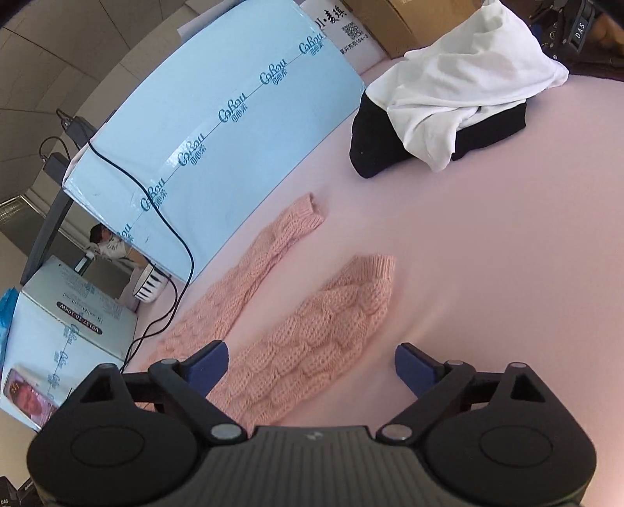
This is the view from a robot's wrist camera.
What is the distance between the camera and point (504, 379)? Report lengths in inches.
2.7

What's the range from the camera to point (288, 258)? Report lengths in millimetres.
300

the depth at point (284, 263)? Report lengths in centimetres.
29.9

